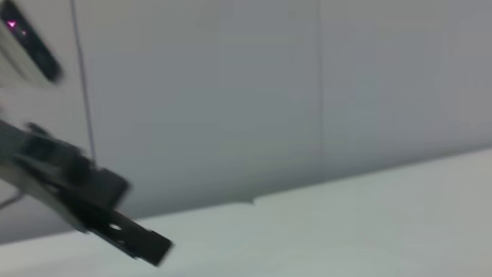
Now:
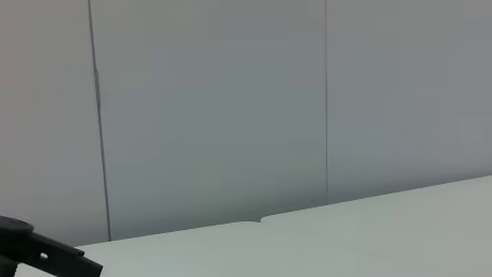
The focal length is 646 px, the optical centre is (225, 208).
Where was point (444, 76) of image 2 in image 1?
[442, 48]
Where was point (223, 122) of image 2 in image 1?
[212, 103]
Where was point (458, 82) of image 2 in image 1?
[456, 54]
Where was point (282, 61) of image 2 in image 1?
[273, 38]
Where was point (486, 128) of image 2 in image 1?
[486, 101]
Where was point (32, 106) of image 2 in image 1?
[16, 93]
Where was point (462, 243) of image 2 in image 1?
[452, 225]
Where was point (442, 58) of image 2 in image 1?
[439, 29]
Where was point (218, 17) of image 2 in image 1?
out of view
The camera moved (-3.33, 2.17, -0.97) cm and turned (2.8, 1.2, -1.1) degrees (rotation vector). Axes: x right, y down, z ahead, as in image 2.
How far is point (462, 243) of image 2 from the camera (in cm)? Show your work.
Match in image 1: (452, 225)
Lens distortion: small
Corrected for the turn = (452, 225) rotated by (-2.8, -1.2, 1.1) degrees = (437, 261)
Parallax in x = 437 - 462 = -25 px
Pixels from centre = 437 - 225 = 212 px
Depth = (focal length * move right - pixels from centre * move ahead) / parallax = (646 * (-3.33) - 212 * (-0.97)) / (-25) = (-2151.18 - (-205.64)) / (-25) = -1945.54 / (-25) = 77.8 cm
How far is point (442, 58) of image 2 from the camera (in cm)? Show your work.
Match in image 1: (439, 29)
Lens distortion: small
Corrected for the turn = (439, 29) rotated by (-2.8, -1.2, 1.1) degrees = (425, 68)
Parallax in x = 425 - 442 = -17 px
Pixels from centre = 425 - 225 = 200 px
Depth = (focal length * move right - pixels from centre * move ahead) / parallax = (646 * (-3.33) - 200 * (-0.97)) / (-17) = (-2151.18 - (-194)) / (-17) = -1957.18 / (-17) = 115.1 cm
